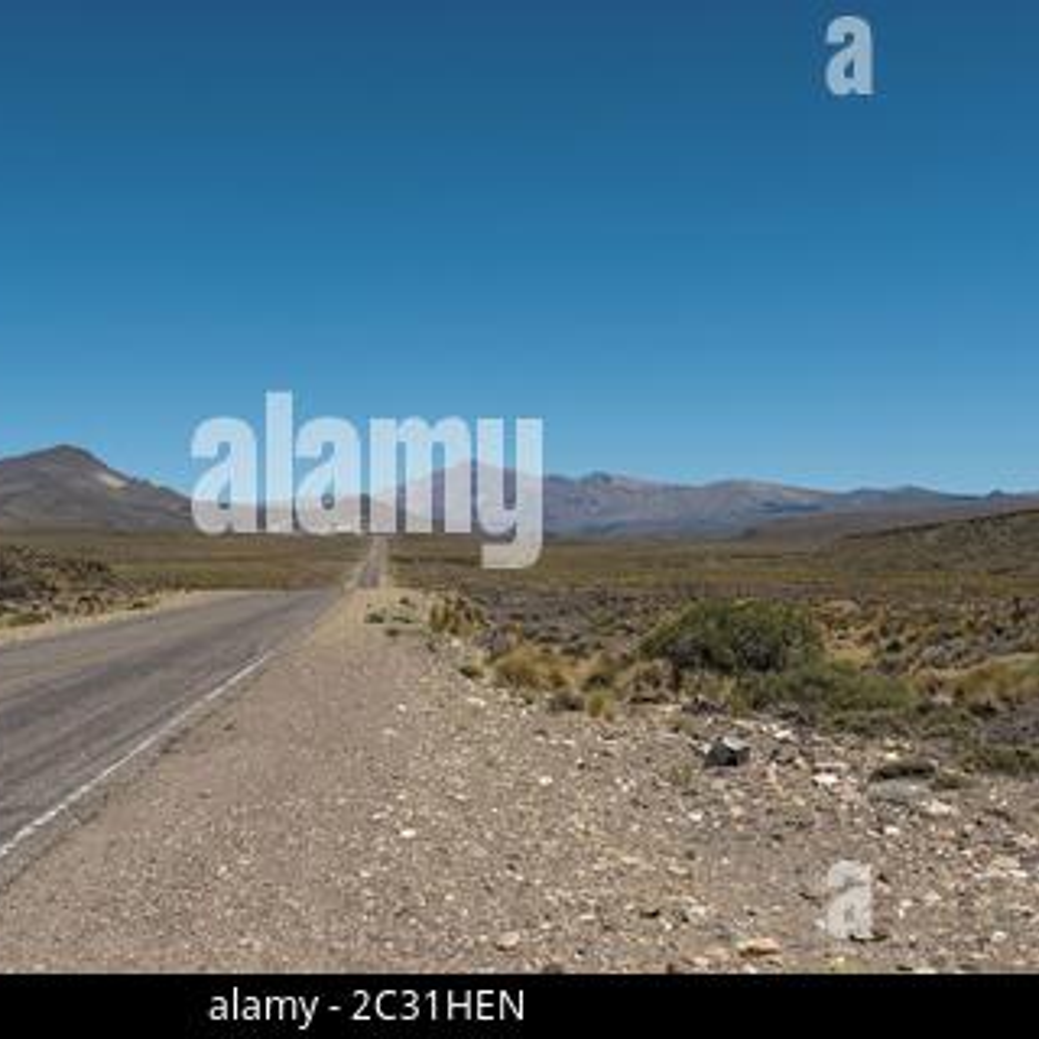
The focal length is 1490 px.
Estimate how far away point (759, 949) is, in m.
8.383
